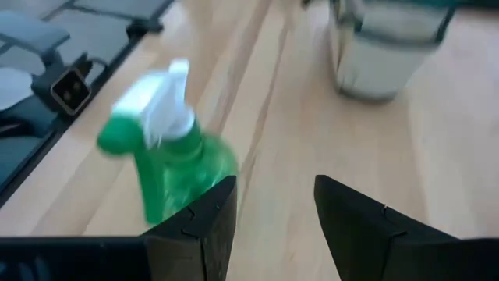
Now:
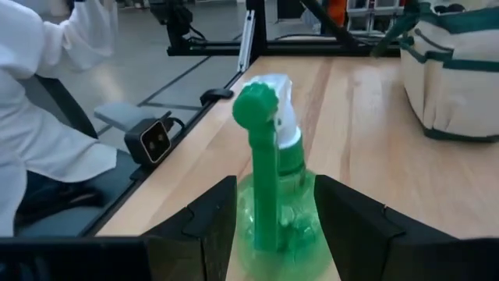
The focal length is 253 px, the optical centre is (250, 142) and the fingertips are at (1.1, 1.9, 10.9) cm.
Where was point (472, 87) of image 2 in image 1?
[371, 57]
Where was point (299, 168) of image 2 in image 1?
[198, 144]
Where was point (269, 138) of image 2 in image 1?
[145, 159]
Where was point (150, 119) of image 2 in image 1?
[59, 67]
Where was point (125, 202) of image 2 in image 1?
[47, 154]
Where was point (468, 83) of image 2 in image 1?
[369, 53]
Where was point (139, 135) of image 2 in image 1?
[48, 86]
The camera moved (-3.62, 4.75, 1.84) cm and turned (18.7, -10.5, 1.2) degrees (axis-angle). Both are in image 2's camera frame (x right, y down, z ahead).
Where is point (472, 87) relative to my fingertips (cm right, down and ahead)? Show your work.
Same point in image 1: (371, 57)
Lens distortion: small
With the camera's turn undone = (371, 57) rotated by (-18.7, 10.5, -1.2) degrees = (424, 135)
Shift in x = 424 - 472 = -48 px
Pixels from centre = 424 - 250 = 174 px
Depth = (focal length · move right - pixels from centre · move ahead) / shift = (253 · (-3.62) - 174 · 1.84) / (-48) = (-915.86 - 320.16) / (-48) = -1236.02 / (-48) = 25.8 cm
Right of the camera ≈ 23.0 cm
Down from the camera ≈ -5.7 cm
From the fingertips = (right, down, depth) - fingertips = (23.0, -5.7, 25.8) - (1.1, 1.9, 10.9) = (21.9, -7.6, 14.9) cm
Between the fingers? no
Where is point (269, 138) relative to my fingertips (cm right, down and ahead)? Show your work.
Same point in image 1: (145, 159)
Lens distortion: small
With the camera's turn undone = (145, 159) rotated by (-18.7, 10.5, -1.2) degrees = (192, 245)
Shift in y = 245 - 138 = 107 px
Pixels from centre = 245 - 142 = 103 px
Depth = (focal length · move down - pixels from centre · move ahead) / shift = (253 · 4.75 - 103 · 1.84) / 107 = (1201.75 - 189.52) / 107 = 1012.23 / 107 = 9.5 cm
Right of the camera = (x - centre x) · depth / focal length = (269 - 250) · 9.5 / 253 = 0.7 cm
Down from the camera = (y - centre y) · depth / focal length = (138 - 142) · 9.5 / 253 = -0.2 cm
From the fingertips = (right, down, depth) - fingertips = (0.7, -0.2, 9.5) - (1.1, 1.9, 10.9) = (-0.4, -2.1, -1.4) cm
Between the fingers? no
